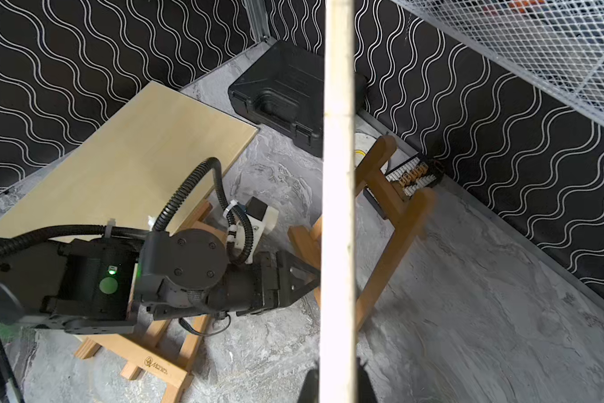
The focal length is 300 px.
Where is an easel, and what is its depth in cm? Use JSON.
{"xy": [408, 214], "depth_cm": 29.2}
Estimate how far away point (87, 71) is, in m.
0.591
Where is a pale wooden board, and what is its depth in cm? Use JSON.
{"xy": [121, 175], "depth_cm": 57.2}
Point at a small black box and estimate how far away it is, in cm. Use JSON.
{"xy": [278, 92], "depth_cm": 58.9}
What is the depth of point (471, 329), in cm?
46.7
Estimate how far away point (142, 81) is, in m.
0.670
